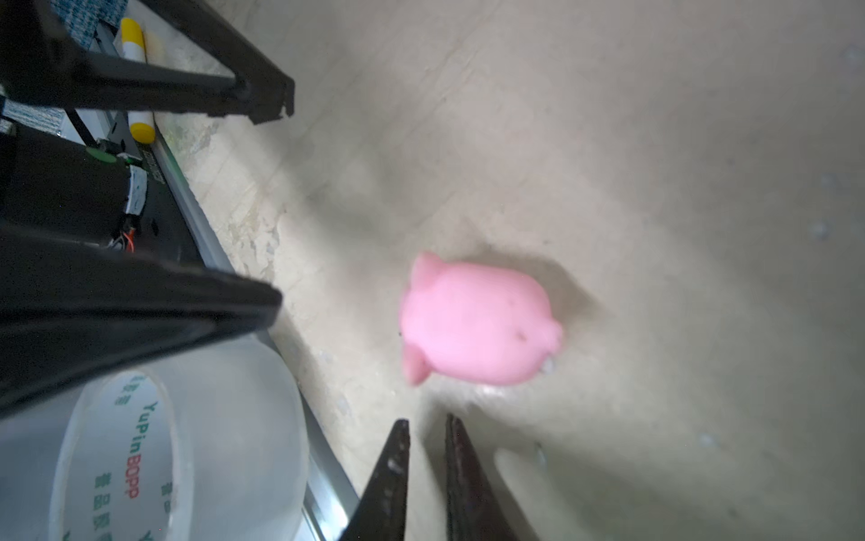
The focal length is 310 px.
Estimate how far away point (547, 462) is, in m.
0.085
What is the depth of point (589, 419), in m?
0.081
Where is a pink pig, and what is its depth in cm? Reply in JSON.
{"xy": [482, 331], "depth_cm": 7.1}
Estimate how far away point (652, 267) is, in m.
0.078
